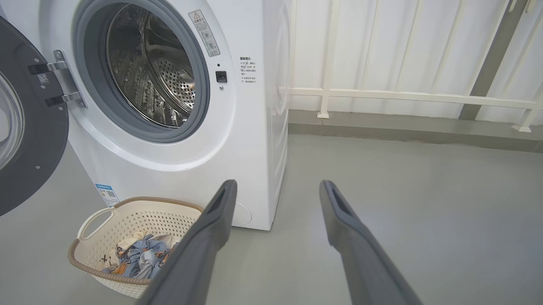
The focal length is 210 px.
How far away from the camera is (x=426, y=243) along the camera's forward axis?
1.903ft

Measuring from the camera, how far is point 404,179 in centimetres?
83.9

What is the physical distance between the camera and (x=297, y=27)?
1056 millimetres

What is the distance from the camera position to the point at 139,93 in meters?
0.63

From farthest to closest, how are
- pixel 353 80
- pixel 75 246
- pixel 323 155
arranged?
1. pixel 353 80
2. pixel 323 155
3. pixel 75 246

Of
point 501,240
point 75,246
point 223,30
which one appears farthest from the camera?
point 501,240

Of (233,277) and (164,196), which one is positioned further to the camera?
(164,196)

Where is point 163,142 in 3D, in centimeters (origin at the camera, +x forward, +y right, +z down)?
(53.3, -26.8, -2.4)

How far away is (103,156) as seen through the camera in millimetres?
571

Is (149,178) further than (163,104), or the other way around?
(163,104)

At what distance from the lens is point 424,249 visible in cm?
56.6

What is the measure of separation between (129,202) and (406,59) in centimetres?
132.1

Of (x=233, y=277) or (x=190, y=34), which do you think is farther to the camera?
(x=233, y=277)

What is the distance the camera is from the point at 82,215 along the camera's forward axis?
2.322 ft

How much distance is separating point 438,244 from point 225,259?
0.60 m

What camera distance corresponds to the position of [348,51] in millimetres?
1103

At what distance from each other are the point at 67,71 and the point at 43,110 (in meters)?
0.10

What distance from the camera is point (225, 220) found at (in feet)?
0.26

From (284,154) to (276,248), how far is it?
0.33m

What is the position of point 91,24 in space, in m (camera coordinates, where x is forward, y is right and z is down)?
(0.417, -0.369, -0.266)

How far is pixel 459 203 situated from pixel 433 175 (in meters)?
0.17

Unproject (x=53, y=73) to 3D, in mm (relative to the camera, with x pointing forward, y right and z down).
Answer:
(443, -479, -174)

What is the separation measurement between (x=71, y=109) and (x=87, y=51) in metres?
0.16
